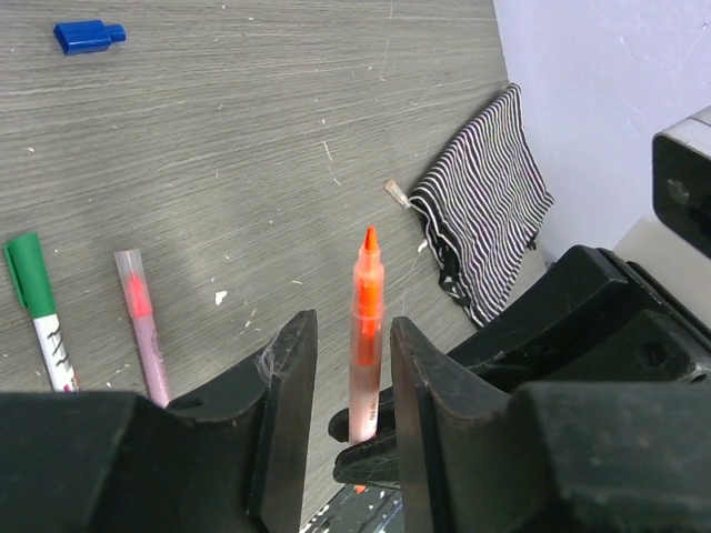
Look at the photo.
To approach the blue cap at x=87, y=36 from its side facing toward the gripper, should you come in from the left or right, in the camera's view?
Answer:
right
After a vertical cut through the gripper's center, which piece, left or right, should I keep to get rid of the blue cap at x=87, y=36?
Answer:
right
